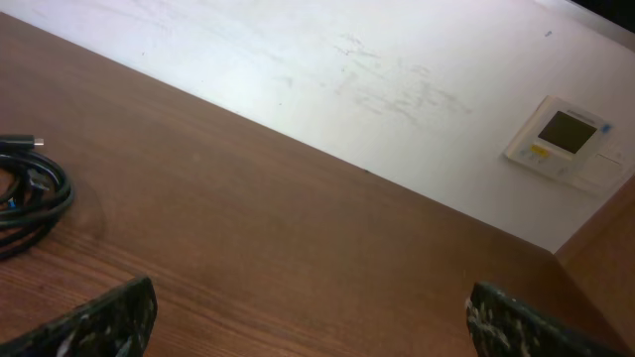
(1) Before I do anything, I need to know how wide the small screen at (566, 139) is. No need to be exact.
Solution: around 0.06 m
